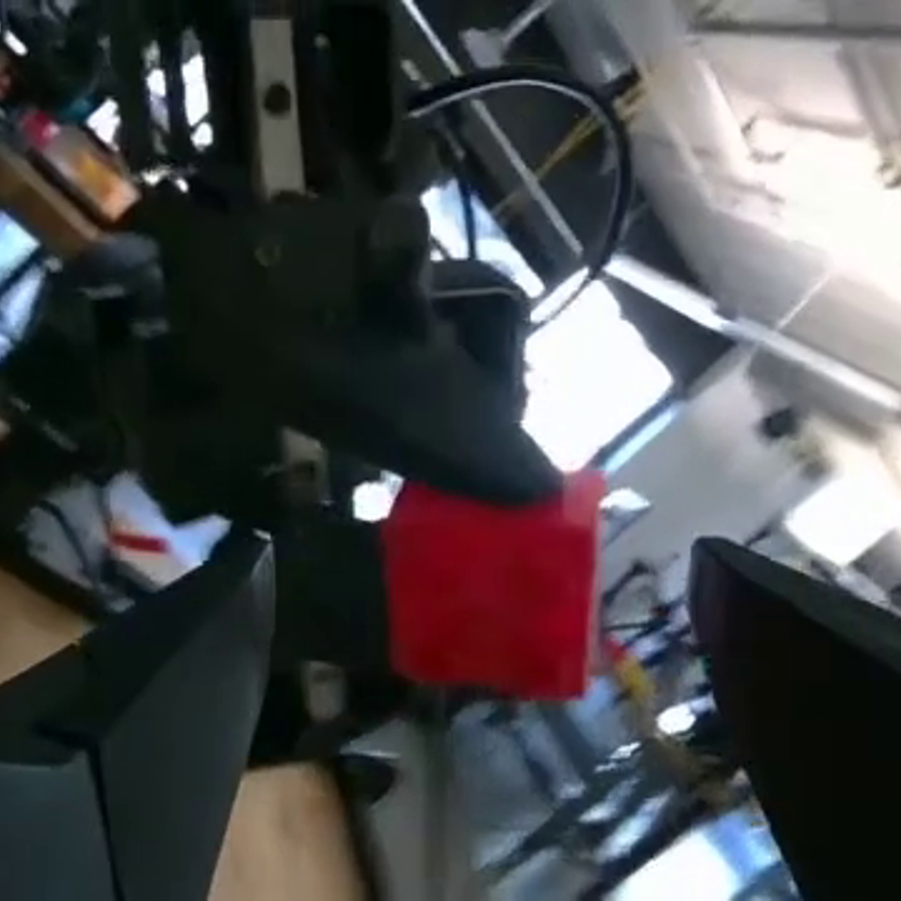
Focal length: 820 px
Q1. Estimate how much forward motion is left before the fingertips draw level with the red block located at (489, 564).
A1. 0.6 inches

